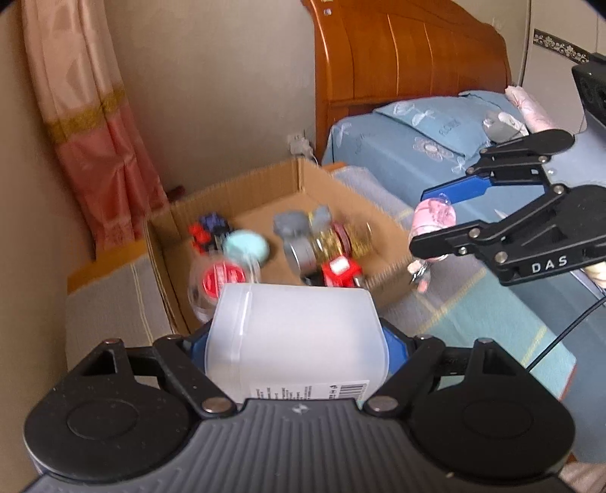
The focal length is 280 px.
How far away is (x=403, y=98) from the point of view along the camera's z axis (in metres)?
1.056

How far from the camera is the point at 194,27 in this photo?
66.7cm

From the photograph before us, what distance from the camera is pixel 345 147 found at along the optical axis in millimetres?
965

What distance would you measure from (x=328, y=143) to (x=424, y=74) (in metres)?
0.630

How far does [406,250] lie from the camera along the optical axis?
0.294m

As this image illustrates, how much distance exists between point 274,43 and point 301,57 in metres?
0.135

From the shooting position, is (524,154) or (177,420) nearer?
(177,420)

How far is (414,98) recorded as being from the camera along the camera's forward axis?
3.551 ft

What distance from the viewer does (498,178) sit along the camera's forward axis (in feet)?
0.579

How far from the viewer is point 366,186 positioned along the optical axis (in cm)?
47.9

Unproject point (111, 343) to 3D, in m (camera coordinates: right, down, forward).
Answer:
(-0.068, 0.032, 0.081)

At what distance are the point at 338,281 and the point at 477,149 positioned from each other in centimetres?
90.6

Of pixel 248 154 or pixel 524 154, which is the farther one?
pixel 248 154

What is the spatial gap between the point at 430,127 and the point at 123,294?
3.325 feet

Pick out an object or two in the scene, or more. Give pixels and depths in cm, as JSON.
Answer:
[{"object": "white translucent plastic container", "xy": [295, 341], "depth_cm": 11.2}, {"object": "open cardboard box", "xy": [265, 186], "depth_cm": 41.3}]

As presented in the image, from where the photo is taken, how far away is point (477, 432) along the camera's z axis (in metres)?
0.043

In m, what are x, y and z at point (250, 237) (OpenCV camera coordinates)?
(-0.060, -0.021, 0.343)

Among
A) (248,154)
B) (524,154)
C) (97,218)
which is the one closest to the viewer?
(524,154)
